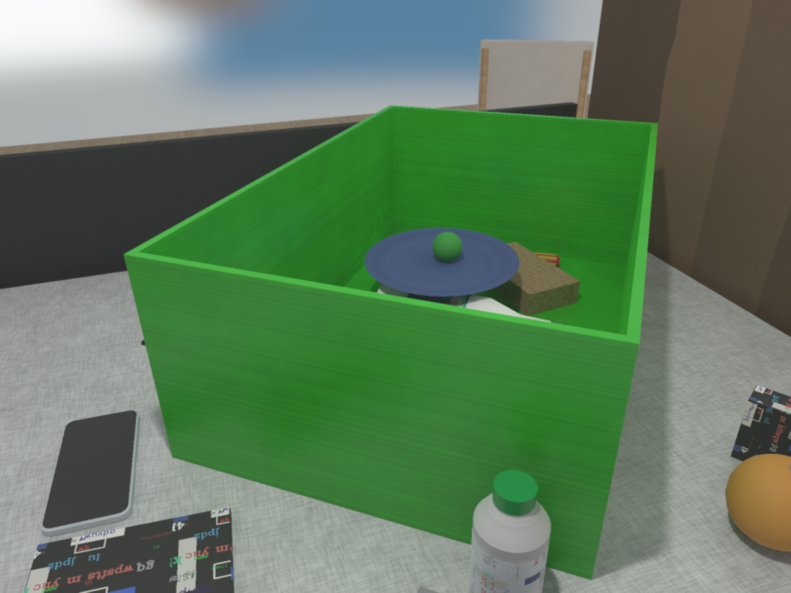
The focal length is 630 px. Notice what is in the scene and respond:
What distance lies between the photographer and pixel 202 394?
0.565 meters

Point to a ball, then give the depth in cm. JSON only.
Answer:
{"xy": [447, 246], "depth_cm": 82.6}

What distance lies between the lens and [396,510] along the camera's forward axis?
1.780ft

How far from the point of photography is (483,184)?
3.303ft

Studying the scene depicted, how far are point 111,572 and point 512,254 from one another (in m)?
0.580

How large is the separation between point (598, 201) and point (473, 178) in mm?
193

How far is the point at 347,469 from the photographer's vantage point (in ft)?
1.775

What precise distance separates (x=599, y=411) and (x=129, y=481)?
1.397 ft

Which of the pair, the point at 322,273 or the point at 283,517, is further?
the point at 322,273

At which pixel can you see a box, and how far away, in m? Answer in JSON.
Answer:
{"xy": [538, 284], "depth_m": 0.858}

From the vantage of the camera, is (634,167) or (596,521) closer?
(596,521)

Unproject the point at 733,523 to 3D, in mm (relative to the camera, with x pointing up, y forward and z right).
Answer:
(-195, 545, 290)

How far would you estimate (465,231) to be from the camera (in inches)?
35.94

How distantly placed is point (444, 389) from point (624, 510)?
0.226 m

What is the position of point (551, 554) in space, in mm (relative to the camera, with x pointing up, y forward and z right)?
(-203, 500, 123)

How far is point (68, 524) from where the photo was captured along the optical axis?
54.3 cm

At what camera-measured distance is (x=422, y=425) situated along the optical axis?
1.600 ft

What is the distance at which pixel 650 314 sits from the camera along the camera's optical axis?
0.856 metres

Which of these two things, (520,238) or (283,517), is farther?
(520,238)
